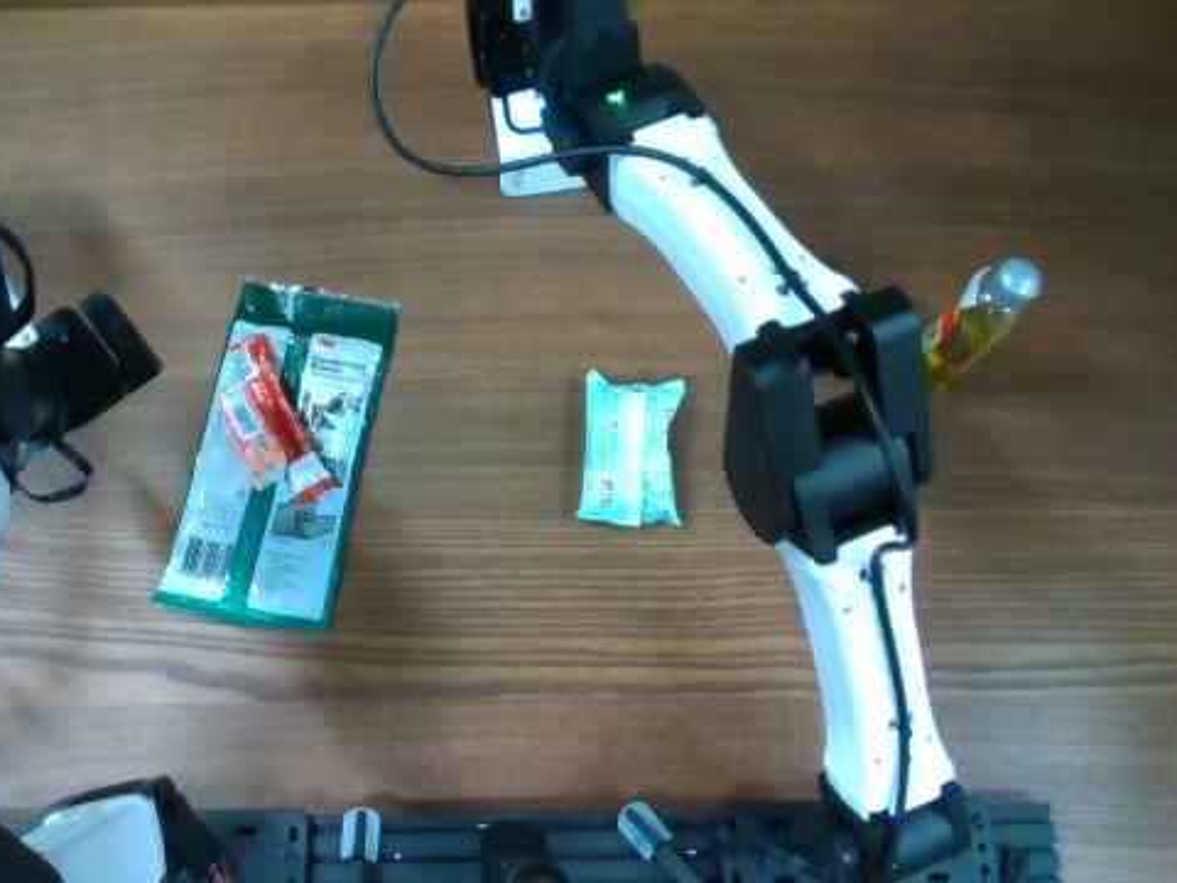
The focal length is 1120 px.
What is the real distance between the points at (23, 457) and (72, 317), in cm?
9.6
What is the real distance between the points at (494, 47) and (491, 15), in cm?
2.4
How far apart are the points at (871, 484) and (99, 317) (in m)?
0.487
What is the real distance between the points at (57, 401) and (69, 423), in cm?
4.5
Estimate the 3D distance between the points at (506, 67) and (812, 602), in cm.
45.2
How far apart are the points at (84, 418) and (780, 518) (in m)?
0.432
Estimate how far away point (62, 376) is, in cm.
69.1
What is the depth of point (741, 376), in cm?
56.7
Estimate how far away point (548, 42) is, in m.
0.730
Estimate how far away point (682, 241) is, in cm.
64.1
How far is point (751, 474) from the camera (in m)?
0.606
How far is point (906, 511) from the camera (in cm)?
60.2
